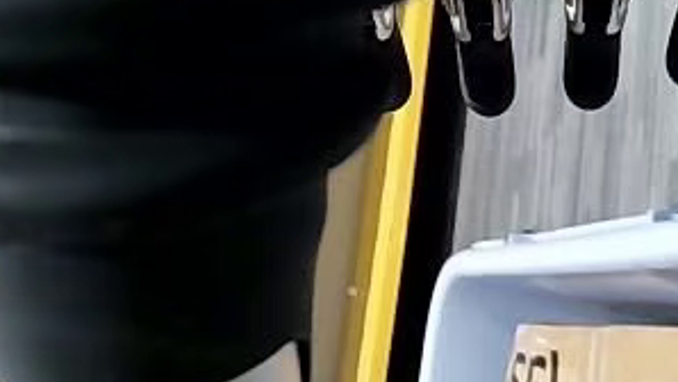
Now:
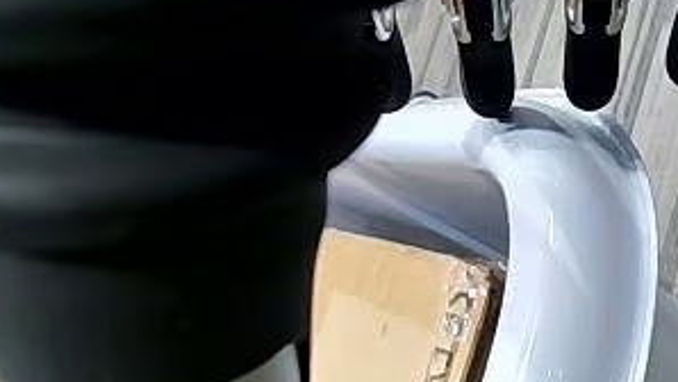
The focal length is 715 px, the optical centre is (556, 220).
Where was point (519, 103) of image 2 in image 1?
out of view
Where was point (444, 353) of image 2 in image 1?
out of view
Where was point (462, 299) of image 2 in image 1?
out of view
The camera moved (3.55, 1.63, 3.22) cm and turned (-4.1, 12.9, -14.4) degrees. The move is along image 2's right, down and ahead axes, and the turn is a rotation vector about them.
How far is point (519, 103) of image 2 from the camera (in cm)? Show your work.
In image 1: out of view, so can't triangulate
Depth by eye: about 14.7 cm
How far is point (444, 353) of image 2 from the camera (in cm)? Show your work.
In image 1: out of view, so can't triangulate
Depth by eye: about 19.8 cm
